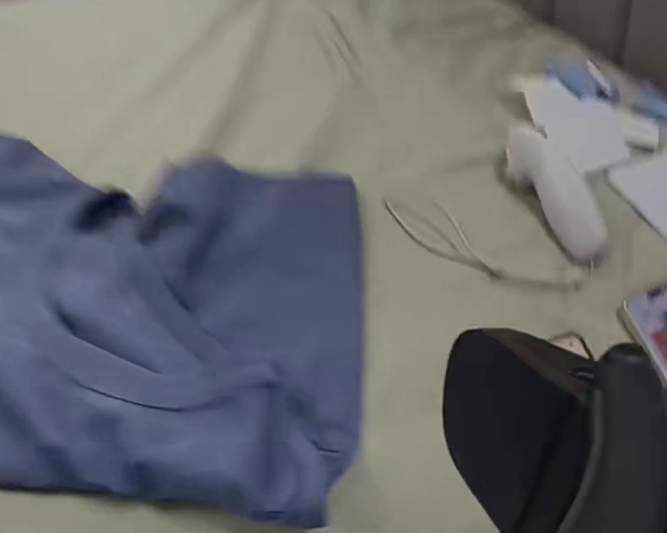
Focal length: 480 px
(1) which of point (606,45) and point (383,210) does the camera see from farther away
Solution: Point (606,45)
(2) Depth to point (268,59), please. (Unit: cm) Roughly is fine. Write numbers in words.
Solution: Fifty-nine centimetres
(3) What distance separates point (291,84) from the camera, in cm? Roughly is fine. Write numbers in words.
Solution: Fifty-four centimetres
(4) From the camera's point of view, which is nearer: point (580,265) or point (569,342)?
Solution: Point (569,342)
